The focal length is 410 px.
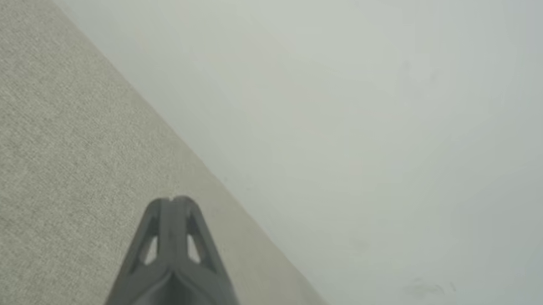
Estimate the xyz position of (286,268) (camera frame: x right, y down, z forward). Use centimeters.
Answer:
(1.8, 13.4, 48.0)

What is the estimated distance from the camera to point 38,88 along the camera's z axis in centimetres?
26.2

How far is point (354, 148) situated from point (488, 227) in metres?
0.310

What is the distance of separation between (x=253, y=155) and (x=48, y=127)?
44.8 centimetres

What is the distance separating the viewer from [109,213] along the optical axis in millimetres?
252

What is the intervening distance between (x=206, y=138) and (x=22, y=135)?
0.436m

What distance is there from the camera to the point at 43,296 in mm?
179

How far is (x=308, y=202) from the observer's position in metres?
0.741

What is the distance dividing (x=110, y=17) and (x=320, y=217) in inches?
18.94

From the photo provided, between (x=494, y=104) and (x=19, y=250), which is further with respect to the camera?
(x=494, y=104)

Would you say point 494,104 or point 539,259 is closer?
point 494,104

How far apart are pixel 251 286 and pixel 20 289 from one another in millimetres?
235

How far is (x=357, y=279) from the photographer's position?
0.855 m

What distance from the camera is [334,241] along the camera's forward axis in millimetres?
795

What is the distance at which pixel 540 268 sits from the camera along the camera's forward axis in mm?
869

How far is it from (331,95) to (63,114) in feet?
1.444

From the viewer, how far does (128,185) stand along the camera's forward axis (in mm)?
288

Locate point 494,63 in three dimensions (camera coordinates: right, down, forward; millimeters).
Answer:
(306, -122, 644)

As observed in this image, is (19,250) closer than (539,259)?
Yes

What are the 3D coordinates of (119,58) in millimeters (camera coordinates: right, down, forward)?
(-217, -139, 576)

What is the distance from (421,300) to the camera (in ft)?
2.947

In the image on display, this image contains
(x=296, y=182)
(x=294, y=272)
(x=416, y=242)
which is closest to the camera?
(x=294, y=272)

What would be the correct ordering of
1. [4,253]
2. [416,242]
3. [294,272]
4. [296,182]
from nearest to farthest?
1. [4,253]
2. [294,272]
3. [296,182]
4. [416,242]
